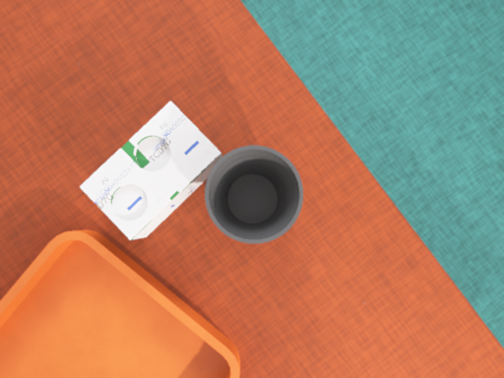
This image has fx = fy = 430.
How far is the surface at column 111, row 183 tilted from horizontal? 1°
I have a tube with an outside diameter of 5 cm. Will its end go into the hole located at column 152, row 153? no
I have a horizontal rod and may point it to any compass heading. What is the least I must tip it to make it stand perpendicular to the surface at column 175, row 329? 90°
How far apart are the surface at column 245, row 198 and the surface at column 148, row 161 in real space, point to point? 10 cm
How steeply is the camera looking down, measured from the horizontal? 86°
